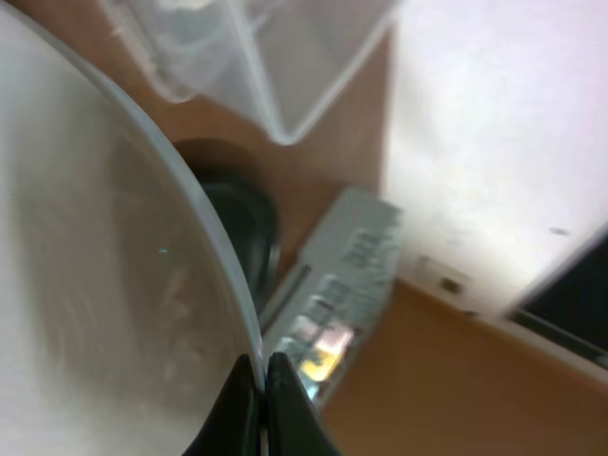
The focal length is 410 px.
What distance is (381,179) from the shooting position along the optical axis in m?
0.875

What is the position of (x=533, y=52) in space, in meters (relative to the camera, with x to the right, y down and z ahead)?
(0.276, -0.212, 0.520)

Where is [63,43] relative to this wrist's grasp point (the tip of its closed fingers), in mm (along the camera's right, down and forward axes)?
(-121, -134, 117)

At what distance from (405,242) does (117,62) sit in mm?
989

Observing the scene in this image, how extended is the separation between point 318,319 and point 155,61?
46.3cm

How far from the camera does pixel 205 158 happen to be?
359mm

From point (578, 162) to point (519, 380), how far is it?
74.0cm

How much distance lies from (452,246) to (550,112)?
486 millimetres

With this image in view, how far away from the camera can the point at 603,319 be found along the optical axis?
911 millimetres

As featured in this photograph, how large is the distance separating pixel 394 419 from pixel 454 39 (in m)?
0.972

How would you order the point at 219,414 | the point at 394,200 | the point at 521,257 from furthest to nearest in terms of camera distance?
the point at 394,200
the point at 521,257
the point at 219,414

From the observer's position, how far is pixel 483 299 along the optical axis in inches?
45.56

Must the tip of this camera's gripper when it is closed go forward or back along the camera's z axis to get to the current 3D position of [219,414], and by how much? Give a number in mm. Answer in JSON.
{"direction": "back", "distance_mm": 30}

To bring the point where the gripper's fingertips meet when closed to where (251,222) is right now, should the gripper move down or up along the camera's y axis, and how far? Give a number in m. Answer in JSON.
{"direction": "up", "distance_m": 0.040}

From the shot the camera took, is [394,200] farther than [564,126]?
Yes

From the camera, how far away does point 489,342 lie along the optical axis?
1198 millimetres

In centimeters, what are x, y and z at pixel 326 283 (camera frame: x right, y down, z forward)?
(3.3, 8.6, 65.0)

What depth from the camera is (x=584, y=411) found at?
1.077 meters

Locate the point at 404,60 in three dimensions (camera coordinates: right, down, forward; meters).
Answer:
(0.149, -0.252, 0.631)

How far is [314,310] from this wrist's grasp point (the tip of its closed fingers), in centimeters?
55.0

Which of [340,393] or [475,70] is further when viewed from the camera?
[340,393]

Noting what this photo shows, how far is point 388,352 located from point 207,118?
1.062 m

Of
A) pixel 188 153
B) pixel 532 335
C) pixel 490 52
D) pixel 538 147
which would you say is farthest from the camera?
pixel 532 335

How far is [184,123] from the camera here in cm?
31.7

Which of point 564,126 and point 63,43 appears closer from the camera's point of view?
point 63,43

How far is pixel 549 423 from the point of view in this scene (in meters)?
1.079

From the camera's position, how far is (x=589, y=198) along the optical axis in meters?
0.663
